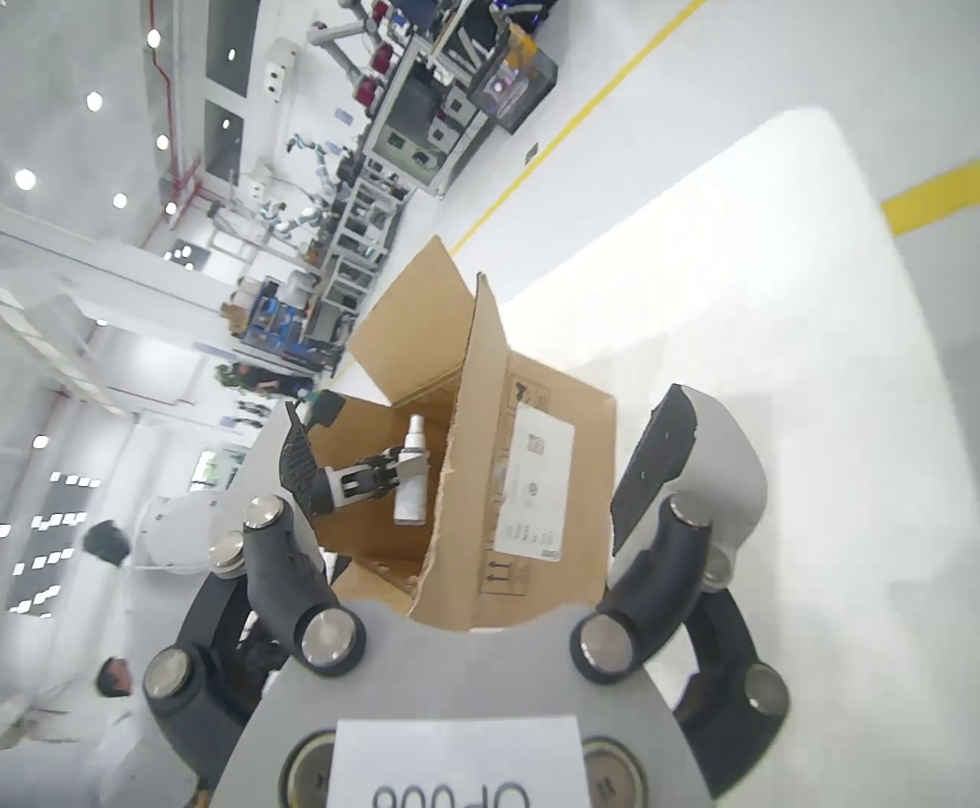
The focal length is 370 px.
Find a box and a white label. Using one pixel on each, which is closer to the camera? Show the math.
Box: at (433, 349), depth ≈ 43.6 cm
White label: at (539, 467), depth ≈ 31.0 cm
Compare the depths: 31.0 < 43.6
Closer: white label
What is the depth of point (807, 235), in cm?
28.7
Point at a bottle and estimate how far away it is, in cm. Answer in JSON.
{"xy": [413, 492], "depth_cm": 45.1}
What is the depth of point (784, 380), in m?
0.277
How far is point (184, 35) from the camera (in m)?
4.387
